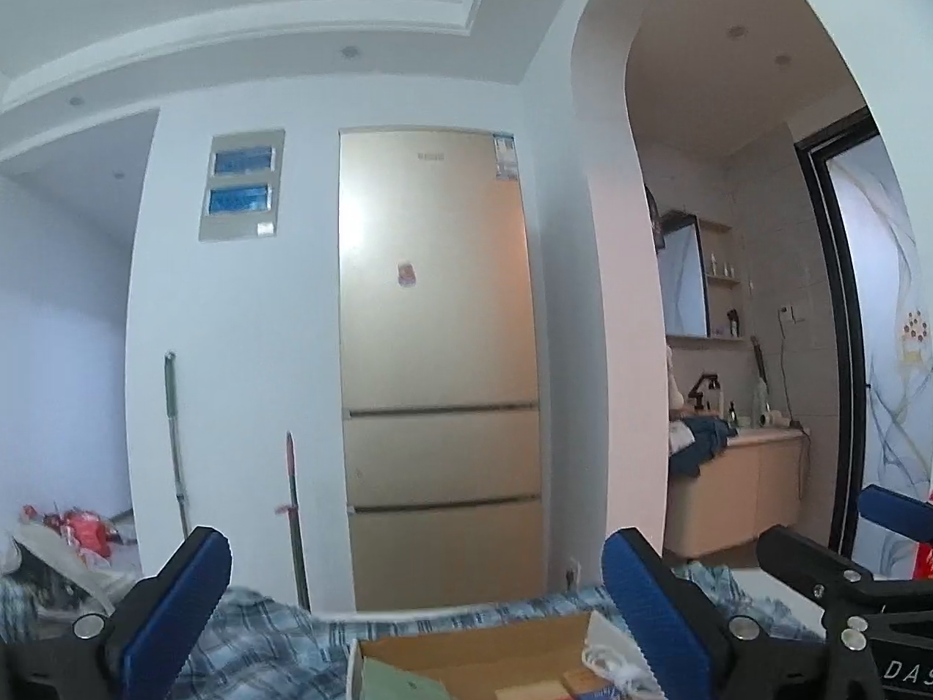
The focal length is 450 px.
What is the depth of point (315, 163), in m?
1.628
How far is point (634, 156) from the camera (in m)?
1.296
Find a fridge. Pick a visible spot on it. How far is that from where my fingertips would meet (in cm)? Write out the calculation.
Where the fingertips would meet: at (416, 517), depth ~ 13.1 cm
Fridge: at (439, 383), depth ~ 115.1 cm
Forward = object depth - fingertip depth = 115.1 - 13.1 = 102.0 cm
Right of the fingertips ~ 5.7 cm
Down from the fingertips ~ -7.6 cm
Distance = sqrt(forward**2 + right**2 + down**2) = sqrt(102.0**2 + 5.7**2 + (-7.6)**2) = 102.4 cm
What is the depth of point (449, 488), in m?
1.150
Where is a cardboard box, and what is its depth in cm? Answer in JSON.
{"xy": [476, 664], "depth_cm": 37.6}
